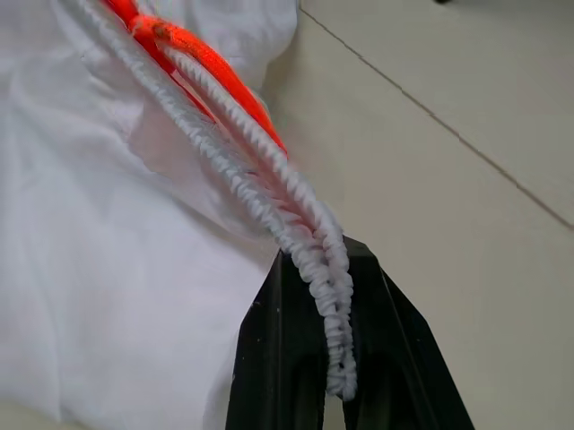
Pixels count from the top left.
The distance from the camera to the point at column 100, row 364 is 15 centimetres.
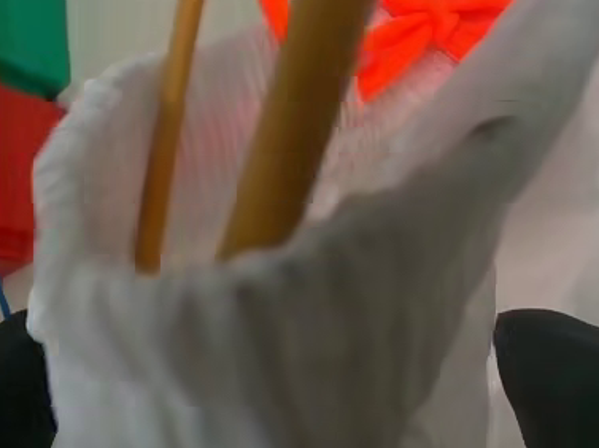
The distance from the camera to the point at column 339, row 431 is 7 centimetres.
